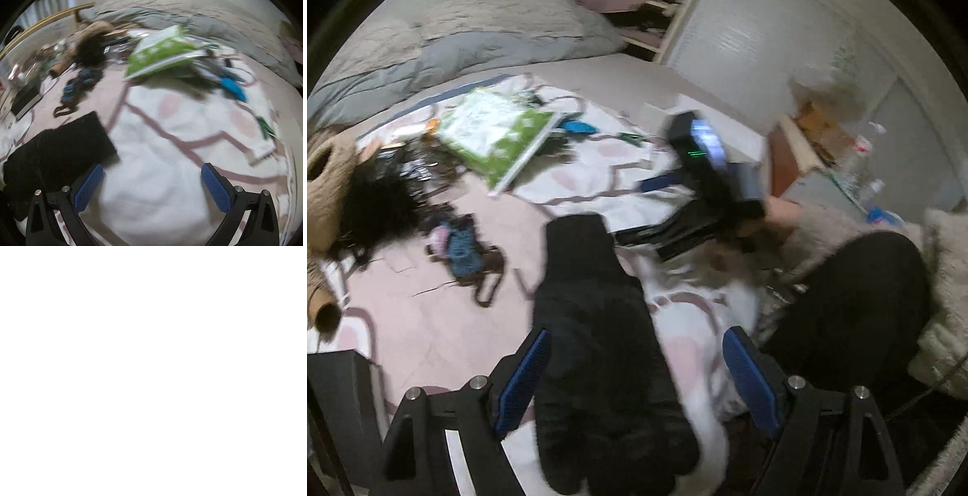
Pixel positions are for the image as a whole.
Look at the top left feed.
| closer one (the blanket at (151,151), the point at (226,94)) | the blanket at (151,151) |
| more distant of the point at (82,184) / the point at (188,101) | the point at (188,101) |
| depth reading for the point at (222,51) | 290 mm |
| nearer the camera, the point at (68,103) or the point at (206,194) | the point at (206,194) |
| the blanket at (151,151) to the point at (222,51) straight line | 428 mm |
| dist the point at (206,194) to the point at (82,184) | 119 mm |
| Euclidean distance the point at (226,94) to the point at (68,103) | 294 mm |
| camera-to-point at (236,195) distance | 56 mm |
